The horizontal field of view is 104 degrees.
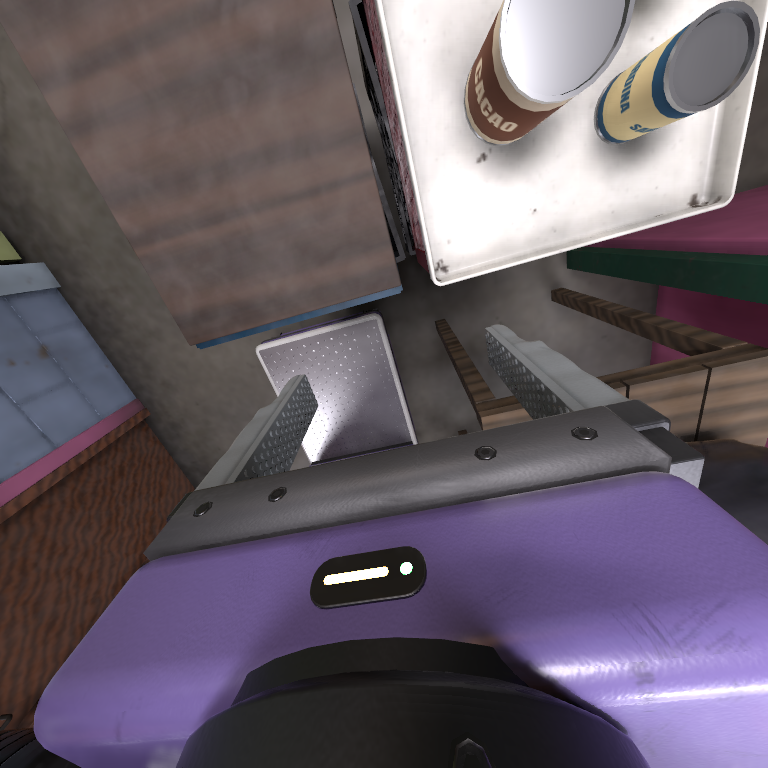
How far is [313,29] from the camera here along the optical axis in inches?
10.36

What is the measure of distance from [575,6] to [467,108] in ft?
0.355

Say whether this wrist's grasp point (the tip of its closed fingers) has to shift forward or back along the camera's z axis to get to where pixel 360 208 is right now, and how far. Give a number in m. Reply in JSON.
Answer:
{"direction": "forward", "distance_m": 0.137}

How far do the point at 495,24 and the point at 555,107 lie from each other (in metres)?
0.066

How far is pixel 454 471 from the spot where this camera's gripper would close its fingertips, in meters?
0.125

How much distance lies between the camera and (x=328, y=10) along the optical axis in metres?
0.258

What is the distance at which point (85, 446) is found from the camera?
4.026ft

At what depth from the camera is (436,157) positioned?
12.09 inches

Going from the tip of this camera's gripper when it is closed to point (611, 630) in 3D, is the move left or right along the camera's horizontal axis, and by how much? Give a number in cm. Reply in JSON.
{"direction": "right", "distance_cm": 1.9}

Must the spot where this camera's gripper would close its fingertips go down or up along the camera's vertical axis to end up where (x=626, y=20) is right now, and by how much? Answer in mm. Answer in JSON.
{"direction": "up", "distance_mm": 216}

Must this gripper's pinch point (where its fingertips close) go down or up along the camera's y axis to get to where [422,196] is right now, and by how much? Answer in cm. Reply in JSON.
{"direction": "up", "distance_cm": 19.3}

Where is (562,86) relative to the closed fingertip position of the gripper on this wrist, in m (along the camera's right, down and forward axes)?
(0.113, -0.191, 0.016)

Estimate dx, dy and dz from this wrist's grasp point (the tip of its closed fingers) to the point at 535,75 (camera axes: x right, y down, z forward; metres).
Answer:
(0.093, -0.196, 0.014)

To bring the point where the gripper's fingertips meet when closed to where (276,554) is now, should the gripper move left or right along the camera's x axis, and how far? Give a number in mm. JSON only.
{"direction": "left", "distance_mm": 28}

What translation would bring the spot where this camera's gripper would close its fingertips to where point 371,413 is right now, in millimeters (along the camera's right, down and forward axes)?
(-61, 135, 1095)

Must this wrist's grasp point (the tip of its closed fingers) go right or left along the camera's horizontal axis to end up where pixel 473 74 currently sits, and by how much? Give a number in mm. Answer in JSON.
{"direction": "right", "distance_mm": 68}

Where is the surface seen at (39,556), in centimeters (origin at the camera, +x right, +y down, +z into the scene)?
(-120.5, 60.3, 104.8)

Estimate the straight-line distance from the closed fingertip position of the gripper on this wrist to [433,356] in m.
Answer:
1.201

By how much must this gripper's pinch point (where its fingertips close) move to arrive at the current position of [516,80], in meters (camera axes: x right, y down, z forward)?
(0.080, -0.192, 0.013)

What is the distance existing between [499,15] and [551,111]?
0.069m
